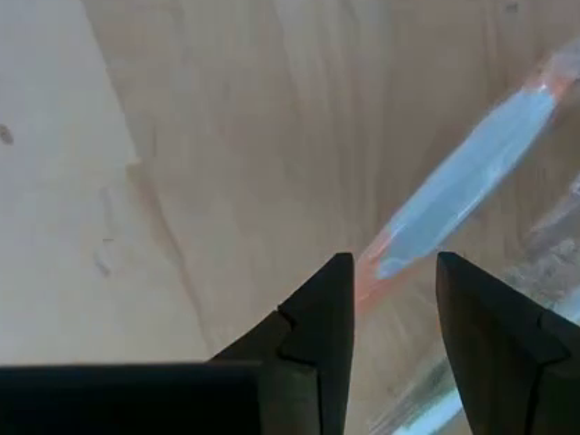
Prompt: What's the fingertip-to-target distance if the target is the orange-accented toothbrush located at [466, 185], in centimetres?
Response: It measures 2.9 centimetres.

